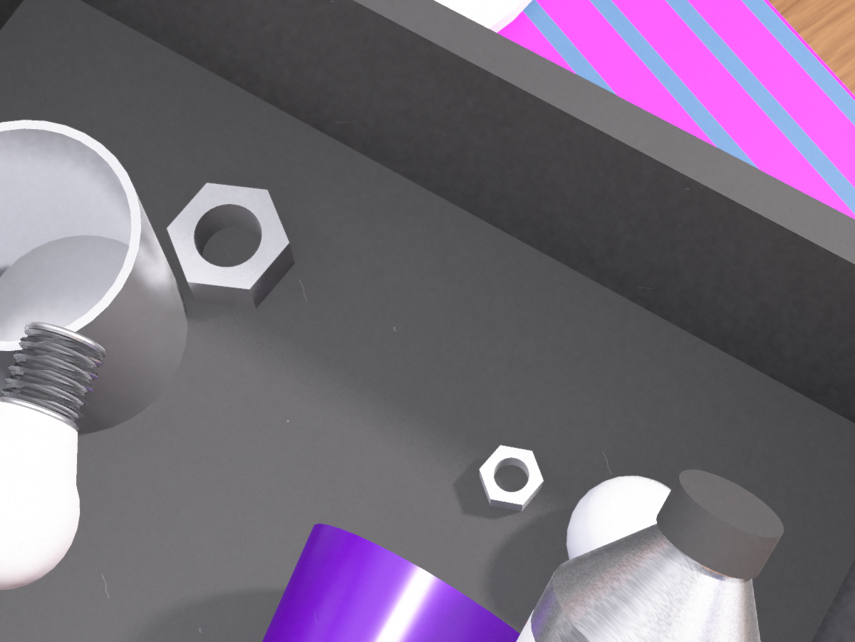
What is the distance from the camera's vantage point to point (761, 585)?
0.585m

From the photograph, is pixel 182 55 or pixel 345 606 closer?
pixel 345 606

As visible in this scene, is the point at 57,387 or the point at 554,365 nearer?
the point at 57,387

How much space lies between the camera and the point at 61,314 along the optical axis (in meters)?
0.620

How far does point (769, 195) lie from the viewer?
19.95 inches

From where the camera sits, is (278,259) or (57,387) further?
(278,259)

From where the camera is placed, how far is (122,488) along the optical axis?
60.2 cm

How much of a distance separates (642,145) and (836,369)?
0.115 m

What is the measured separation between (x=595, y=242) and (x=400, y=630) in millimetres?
165

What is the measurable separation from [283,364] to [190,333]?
36 millimetres

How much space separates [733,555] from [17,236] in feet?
0.993

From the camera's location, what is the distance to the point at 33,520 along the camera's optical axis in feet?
1.571

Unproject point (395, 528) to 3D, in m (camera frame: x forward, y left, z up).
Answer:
(0.595, 0.011, -0.072)

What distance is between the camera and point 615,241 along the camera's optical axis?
22.90 inches

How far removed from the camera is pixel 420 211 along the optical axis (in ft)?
2.083

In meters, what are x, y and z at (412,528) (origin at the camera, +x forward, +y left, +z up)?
(0.595, 0.005, -0.072)

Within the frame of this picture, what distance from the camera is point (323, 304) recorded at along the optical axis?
2.046ft
